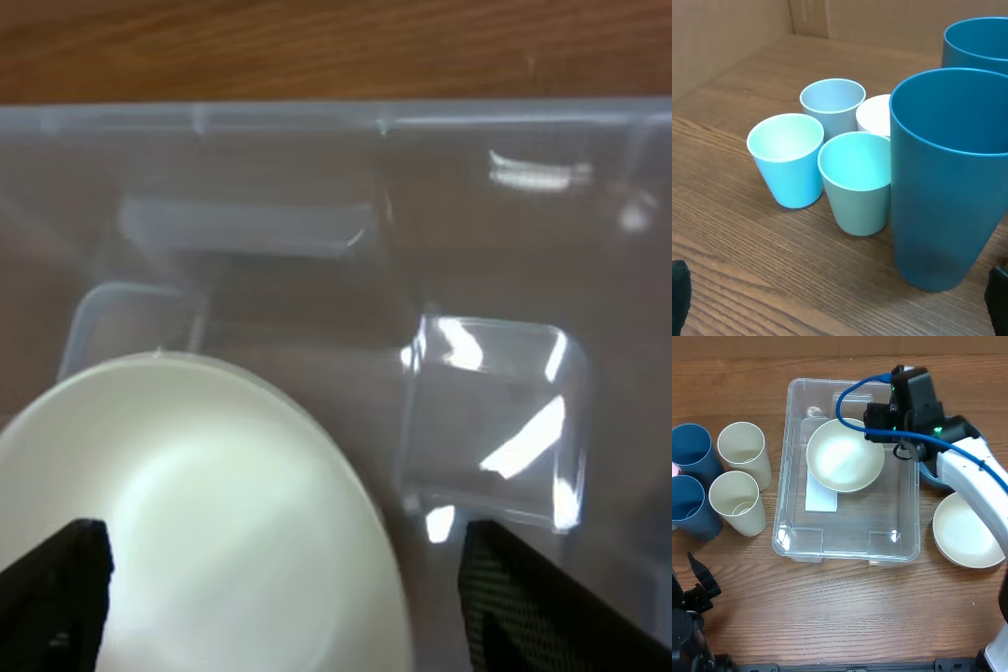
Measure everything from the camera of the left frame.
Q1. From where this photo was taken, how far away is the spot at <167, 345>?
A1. around 28.3 centimeters

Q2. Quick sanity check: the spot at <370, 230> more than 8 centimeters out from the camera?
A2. yes

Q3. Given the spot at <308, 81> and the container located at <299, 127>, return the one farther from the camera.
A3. the spot at <308, 81>

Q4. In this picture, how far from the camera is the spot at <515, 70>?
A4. around 29.1 centimeters

